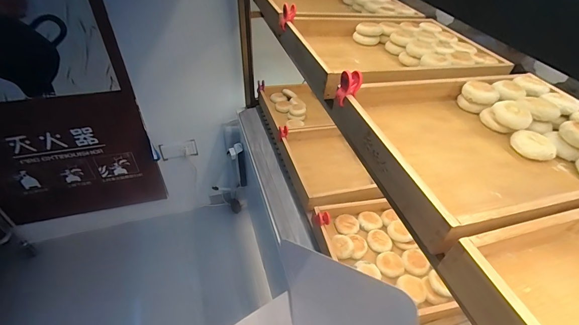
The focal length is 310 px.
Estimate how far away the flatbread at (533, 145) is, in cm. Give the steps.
Edges: (509, 138), (556, 153)
True size ≈ 7.9 cm
Size in the image = √((556 − 509)² + (153 − 138)²) = 49 px
Depth = focal length × true size ÷ size in the image = 310 × 7.9 ÷ 49 = 50.0 cm
